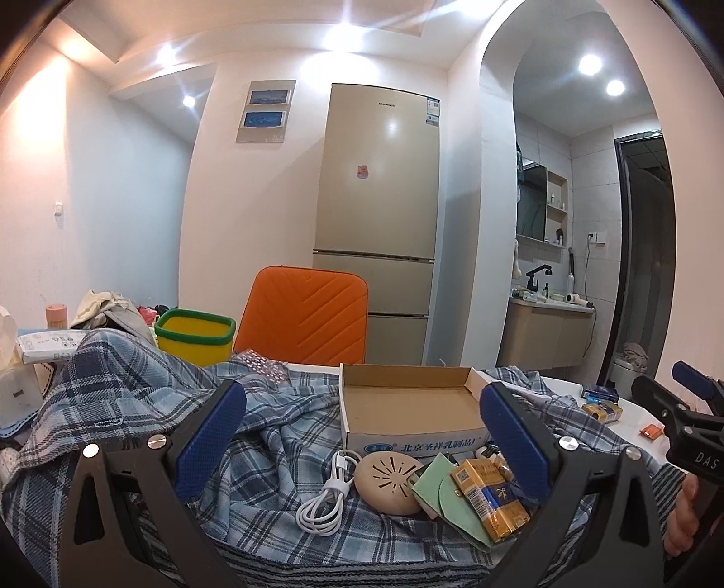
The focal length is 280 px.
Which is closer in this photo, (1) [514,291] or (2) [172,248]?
(1) [514,291]

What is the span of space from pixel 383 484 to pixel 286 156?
67.14 inches

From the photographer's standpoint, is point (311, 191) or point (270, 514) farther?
point (311, 191)

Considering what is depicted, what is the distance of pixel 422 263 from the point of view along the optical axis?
3.811ft

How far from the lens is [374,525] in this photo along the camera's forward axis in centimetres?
18.3

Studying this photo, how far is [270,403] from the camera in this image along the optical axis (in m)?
0.332

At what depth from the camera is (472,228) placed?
1.308 metres

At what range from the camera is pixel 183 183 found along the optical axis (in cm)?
281.4

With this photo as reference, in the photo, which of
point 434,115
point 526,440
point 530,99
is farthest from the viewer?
point 530,99

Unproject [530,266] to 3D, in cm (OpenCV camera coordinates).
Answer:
(123.5, -26.1, 174.8)

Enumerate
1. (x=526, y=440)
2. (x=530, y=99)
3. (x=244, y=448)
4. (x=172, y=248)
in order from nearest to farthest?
(x=526, y=440) → (x=244, y=448) → (x=530, y=99) → (x=172, y=248)

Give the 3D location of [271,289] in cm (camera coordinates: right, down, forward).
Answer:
(-24.9, -3.4, 75.2)

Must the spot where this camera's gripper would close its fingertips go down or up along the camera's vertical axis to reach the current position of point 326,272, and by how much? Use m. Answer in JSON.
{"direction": "up", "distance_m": 0.114}

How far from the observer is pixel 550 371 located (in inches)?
71.85

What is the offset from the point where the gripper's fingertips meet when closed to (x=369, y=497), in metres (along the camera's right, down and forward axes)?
(0.008, 0.136, 0.069)

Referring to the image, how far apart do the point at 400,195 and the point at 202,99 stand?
2303 mm

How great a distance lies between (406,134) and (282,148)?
0.816m

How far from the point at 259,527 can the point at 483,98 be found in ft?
5.845

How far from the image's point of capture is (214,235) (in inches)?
59.39

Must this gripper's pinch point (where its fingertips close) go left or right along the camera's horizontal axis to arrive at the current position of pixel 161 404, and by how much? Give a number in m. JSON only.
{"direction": "left", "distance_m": 0.135}

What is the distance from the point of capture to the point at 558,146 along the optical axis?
163.0 centimetres

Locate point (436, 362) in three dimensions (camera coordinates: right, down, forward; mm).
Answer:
(466, 373, 1642)

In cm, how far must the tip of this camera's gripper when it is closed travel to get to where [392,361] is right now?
112.5

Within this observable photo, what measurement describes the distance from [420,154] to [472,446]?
115.1 centimetres

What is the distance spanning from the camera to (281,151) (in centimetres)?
146.5

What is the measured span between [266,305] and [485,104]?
1.490 metres

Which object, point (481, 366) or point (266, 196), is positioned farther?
point (266, 196)
